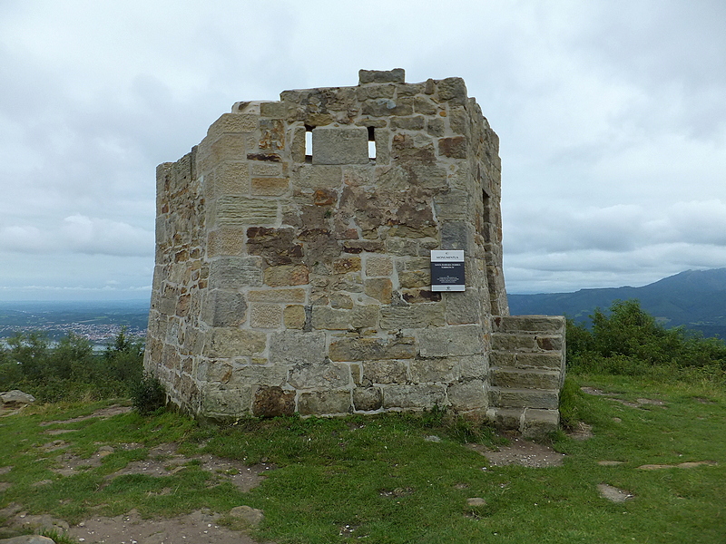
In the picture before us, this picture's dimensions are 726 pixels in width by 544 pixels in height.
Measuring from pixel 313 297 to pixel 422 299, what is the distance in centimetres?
125

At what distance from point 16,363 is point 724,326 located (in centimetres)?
5298

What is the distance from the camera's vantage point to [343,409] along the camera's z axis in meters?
5.76

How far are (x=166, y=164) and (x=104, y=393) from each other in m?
4.53

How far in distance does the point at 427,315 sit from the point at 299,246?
5.48 feet

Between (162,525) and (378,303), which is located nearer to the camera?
(162,525)

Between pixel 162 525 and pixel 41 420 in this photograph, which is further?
pixel 41 420

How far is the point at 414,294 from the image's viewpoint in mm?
5922

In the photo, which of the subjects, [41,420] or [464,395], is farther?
[41,420]

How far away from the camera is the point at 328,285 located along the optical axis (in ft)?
19.2

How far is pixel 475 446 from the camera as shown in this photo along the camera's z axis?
5.40 meters

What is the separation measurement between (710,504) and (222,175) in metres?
5.46

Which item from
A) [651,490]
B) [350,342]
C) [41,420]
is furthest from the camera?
[41,420]

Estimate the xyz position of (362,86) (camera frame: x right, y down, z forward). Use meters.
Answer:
(-0.01, -2.17, 6.02)

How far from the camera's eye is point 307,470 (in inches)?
181

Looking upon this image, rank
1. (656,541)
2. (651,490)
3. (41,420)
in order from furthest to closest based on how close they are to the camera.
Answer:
1. (41,420)
2. (651,490)
3. (656,541)

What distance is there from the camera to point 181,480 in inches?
173

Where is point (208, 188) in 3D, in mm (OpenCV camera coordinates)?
(-1855, -1006, 6176)

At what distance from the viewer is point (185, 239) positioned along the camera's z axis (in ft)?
22.7

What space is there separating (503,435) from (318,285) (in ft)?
8.75

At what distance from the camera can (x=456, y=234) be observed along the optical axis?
6.02m

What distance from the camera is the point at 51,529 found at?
343 cm

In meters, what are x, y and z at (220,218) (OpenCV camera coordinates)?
(-1.60, -0.61, 5.80)
